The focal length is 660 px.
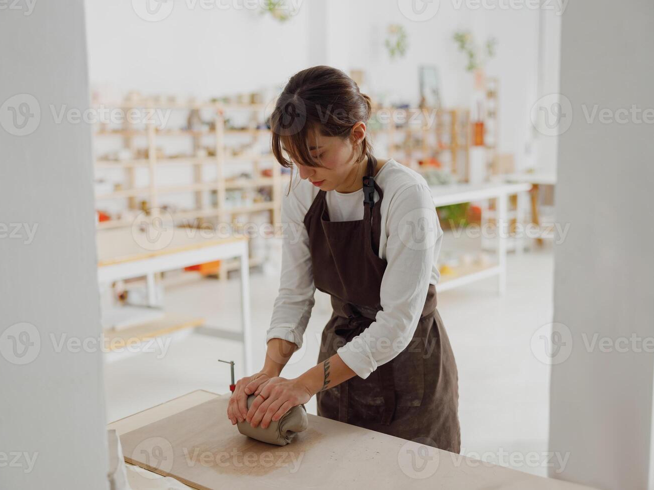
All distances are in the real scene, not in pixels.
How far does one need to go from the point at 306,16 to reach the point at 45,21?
7.58m

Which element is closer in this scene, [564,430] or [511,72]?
[564,430]

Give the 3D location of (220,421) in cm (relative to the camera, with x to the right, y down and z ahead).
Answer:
(-25, 41, 152)

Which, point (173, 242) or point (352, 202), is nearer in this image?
point (352, 202)

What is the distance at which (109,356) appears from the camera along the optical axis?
130 inches

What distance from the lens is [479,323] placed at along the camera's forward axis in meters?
5.09

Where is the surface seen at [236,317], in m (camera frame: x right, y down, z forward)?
(-0.73, 0.59, 5.29)

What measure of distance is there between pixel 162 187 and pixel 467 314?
317 centimetres

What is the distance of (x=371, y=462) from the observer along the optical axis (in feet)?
4.24

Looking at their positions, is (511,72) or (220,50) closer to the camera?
(220,50)

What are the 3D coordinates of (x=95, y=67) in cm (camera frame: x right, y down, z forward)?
(-215, -164, 605)

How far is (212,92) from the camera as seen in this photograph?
7.09m

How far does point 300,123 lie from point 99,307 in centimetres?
68

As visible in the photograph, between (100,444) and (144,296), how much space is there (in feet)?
12.7

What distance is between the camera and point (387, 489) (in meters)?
1.20

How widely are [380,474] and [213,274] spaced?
229 inches

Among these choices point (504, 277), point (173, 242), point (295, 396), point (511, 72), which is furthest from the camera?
point (511, 72)

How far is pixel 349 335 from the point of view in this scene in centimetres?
168

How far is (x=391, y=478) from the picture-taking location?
1.23 meters

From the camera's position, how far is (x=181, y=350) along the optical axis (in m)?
4.54

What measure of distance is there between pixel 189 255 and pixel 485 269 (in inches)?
121

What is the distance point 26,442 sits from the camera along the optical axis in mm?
823

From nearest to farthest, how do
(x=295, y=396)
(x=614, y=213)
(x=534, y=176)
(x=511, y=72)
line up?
(x=295, y=396)
(x=614, y=213)
(x=534, y=176)
(x=511, y=72)
